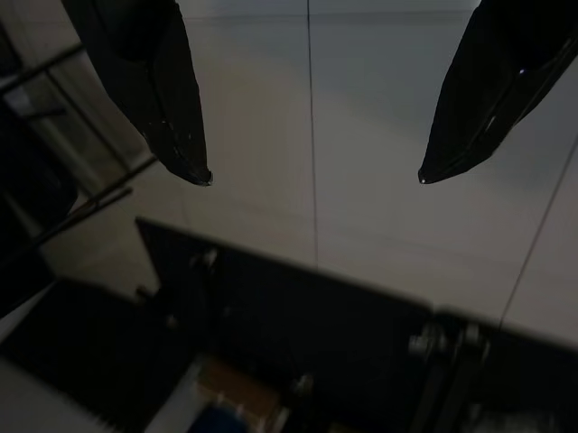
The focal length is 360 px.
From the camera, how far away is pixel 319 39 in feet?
2.672

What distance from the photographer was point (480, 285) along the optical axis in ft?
3.029

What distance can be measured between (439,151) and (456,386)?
1.203m

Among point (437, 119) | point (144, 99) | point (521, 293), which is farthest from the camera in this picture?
point (521, 293)

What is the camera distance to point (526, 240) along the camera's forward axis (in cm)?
82.3

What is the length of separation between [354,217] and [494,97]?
3.035 feet

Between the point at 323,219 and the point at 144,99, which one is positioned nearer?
the point at 144,99

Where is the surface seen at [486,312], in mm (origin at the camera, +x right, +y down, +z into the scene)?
(529, 240, 954)

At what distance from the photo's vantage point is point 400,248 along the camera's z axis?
3.191ft

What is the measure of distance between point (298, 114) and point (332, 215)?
0.294m

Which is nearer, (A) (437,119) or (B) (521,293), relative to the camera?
(A) (437,119)

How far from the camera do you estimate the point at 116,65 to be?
0.067 meters

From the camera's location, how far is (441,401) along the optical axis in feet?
3.839

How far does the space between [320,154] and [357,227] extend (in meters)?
0.230

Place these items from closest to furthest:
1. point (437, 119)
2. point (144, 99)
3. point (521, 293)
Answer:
1. point (144, 99)
2. point (437, 119)
3. point (521, 293)

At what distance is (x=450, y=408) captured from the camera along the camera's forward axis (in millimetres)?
1149

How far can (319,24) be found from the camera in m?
0.799

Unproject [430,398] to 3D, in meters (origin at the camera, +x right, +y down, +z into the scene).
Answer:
(0.465, 0.578, 1.173)

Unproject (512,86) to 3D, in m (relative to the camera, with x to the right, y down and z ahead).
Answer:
(0.044, -0.027, 0.070)

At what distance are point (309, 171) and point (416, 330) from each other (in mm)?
608

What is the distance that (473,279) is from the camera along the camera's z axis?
3.024ft

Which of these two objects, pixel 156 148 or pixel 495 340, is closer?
pixel 156 148

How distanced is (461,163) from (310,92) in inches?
33.27
